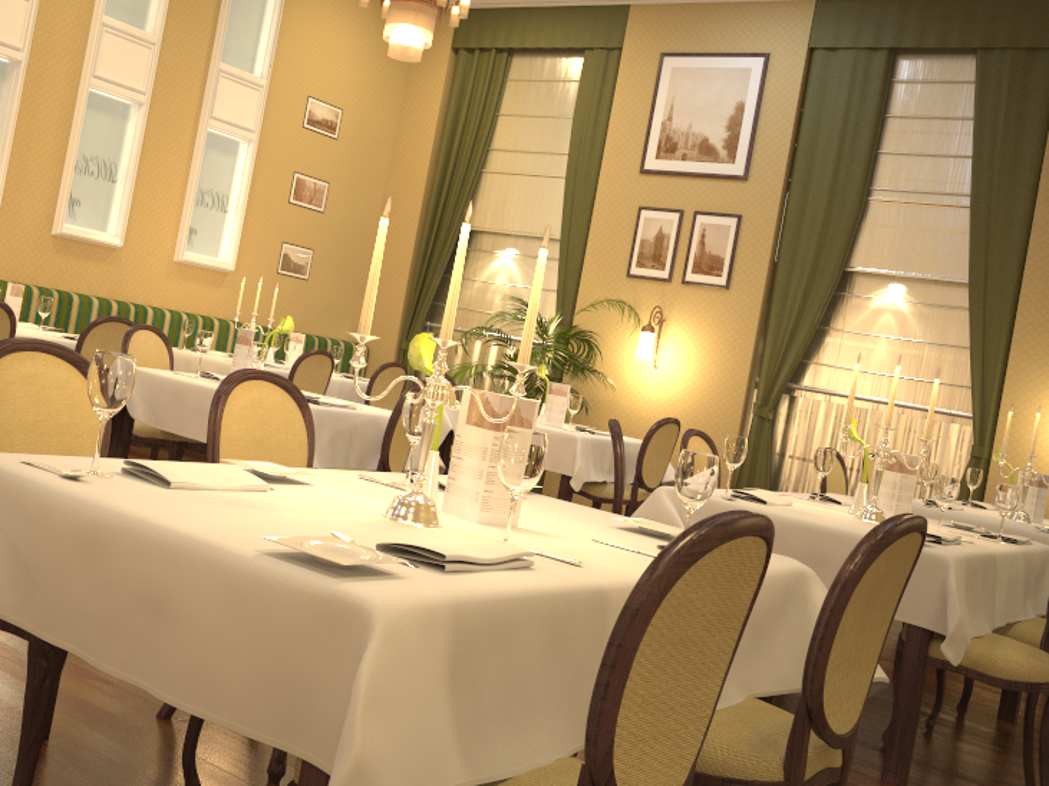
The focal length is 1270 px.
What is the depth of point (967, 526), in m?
5.361
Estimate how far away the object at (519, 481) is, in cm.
230.3
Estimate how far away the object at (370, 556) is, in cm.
204.5
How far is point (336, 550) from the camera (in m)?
1.881
